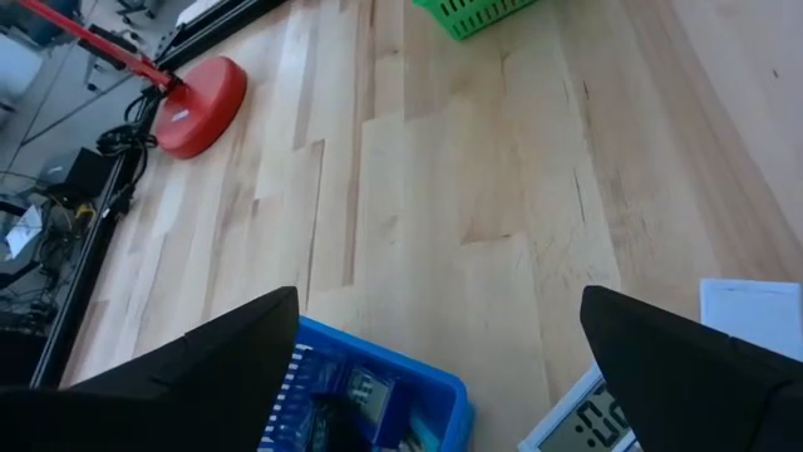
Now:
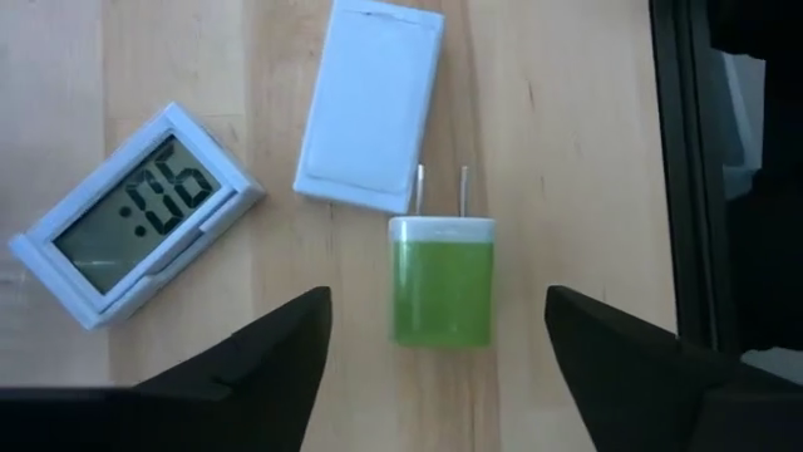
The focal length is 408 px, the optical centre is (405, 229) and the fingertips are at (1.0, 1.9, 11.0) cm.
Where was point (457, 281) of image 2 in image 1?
out of view
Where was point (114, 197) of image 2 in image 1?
[570, 419]
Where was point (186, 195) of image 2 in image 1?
[618, 418]
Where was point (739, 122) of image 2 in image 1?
out of view
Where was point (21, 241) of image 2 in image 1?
[524, 445]
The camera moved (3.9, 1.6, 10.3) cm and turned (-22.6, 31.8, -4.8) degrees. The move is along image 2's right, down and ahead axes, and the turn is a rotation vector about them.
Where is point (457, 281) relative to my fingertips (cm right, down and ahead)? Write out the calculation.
Same point in image 1: out of view, so can't triangulate
Depth by eye: about 10.2 cm
Right of the camera = (x - centre x) * depth / focal length = (457 - 405) * 10.2 / 408 = 1.3 cm
Down from the camera = (y - centre y) * depth / focal length = (281 - 229) * 10.2 / 408 = 1.3 cm
From the fingertips = (right, down, depth) - fingertips = (1.3, 1.3, 10.2) - (1.0, 1.9, 11.0) = (0.3, -0.6, -0.8) cm
Would the fingertips close on that exact spot? yes
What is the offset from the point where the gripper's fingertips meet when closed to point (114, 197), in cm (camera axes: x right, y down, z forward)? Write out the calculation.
Same point in image 1: (570, 419)
Lens distortion: small
With the camera's turn undone = (570, 419) rotated by (22.6, -31.8, 4.8) degrees = (320, 240)
Disparity in x = 320 - 114 = 206 px
Pixels from centre = 320 - 405 = -85 px
Depth = (focal length * move right - pixels from centre * move ahead) / disparity = (408 * 3.9 - (-85) * 10.3) / 206 = (1591.2 - (-875.5)) / 206 = 2466.7 / 206 = 12.0 cm
Right of the camera: about -8.7 cm
Down from the camera: about -1.0 cm
From the fingertips = (right, down, depth) - fingertips = (-8.7, -1.0, 12.0) - (1.0, 1.9, 11.0) = (-9.7, -2.9, 1.0) cm
Would the fingertips close on that exact spot? no
